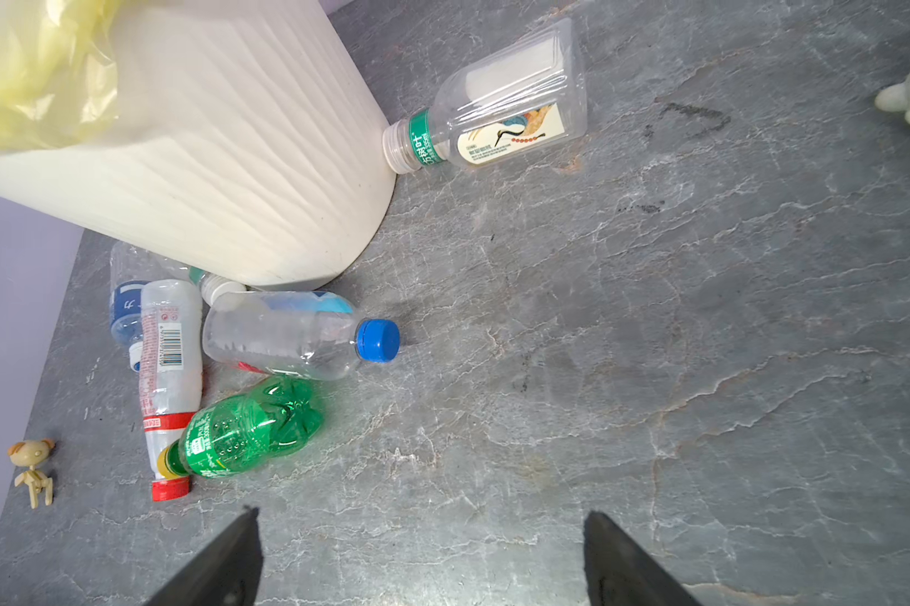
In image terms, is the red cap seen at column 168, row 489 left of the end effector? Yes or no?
Yes.

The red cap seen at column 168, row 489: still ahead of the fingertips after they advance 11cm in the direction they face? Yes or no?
Yes.

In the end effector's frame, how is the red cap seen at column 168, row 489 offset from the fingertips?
Left by 23.9cm / down by 20.9cm / forward by 19.3cm.

